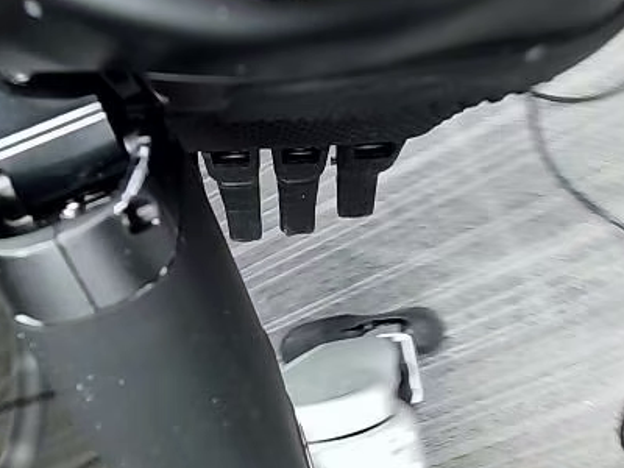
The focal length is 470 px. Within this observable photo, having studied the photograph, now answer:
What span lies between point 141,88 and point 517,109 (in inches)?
23.91

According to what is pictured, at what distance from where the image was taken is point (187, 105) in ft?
0.219

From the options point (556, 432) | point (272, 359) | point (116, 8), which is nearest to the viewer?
point (116, 8)

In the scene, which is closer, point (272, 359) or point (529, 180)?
point (272, 359)

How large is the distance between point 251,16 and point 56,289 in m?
0.044

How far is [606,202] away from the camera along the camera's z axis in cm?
58.0

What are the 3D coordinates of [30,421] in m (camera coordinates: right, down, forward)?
(-0.402, 0.269, 0.609)

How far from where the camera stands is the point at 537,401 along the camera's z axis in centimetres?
56.6

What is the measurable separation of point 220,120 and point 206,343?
3.8 centimetres

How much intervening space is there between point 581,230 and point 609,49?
202 mm

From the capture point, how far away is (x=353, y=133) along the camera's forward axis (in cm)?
8.3

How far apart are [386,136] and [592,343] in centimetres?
58.1

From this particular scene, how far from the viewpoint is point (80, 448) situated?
60.2cm

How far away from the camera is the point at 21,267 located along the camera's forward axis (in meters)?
0.059

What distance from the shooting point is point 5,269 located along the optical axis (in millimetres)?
60

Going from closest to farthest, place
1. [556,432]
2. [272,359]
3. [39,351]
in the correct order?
1. [39,351]
2. [272,359]
3. [556,432]

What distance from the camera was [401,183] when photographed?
60.8 centimetres

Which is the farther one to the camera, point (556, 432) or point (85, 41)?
point (556, 432)

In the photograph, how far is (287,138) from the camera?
0.081 meters

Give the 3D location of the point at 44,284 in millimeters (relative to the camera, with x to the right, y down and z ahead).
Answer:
(-37, 7, 61)

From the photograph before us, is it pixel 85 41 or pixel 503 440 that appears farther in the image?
pixel 503 440

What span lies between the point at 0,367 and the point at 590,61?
85.8cm

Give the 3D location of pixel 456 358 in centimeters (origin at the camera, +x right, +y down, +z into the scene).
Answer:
(16.7, 14.7, 58.0)
